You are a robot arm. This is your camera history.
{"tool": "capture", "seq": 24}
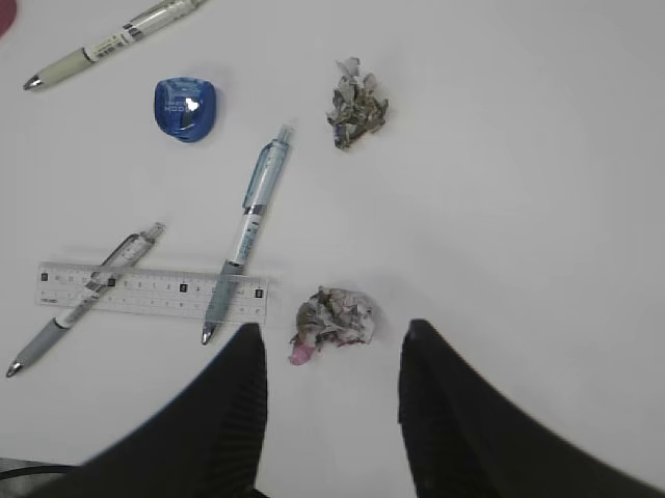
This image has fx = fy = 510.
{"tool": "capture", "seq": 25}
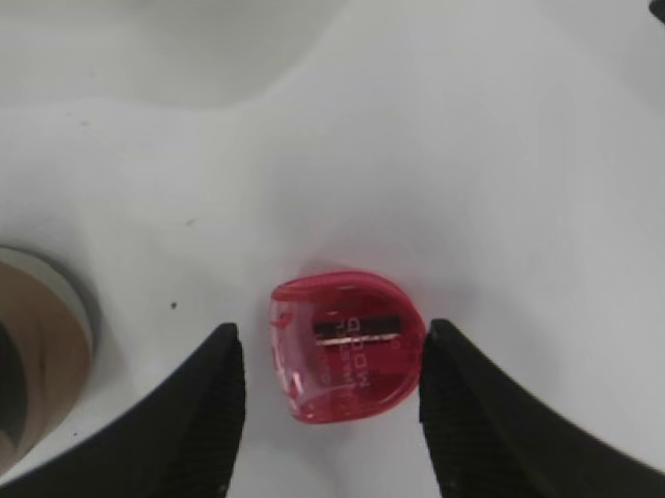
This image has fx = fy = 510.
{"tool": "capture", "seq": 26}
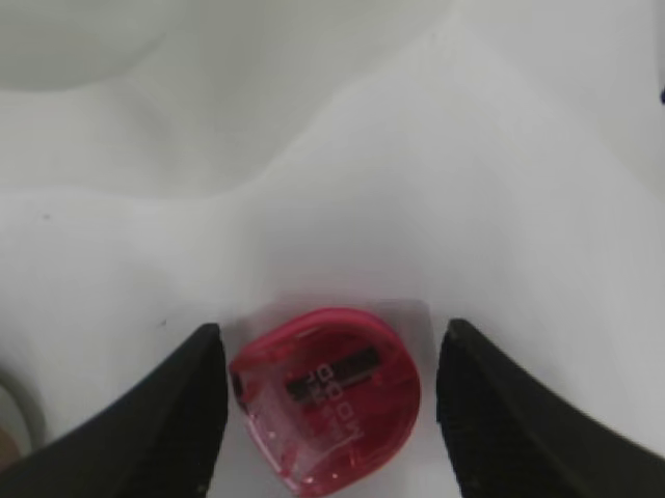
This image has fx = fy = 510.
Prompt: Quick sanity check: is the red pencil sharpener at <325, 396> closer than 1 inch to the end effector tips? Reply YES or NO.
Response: YES

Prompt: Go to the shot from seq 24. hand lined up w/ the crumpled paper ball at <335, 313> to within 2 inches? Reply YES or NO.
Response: NO

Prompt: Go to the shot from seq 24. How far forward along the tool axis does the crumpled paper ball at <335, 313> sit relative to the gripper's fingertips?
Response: 6.1 inches from the fingertips.

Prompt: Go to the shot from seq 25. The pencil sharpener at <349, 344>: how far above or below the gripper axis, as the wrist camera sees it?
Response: 0.2 inches down relative to the gripper axis.

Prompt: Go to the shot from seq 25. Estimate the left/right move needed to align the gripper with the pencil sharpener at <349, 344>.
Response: About 0.2 inches to the right.

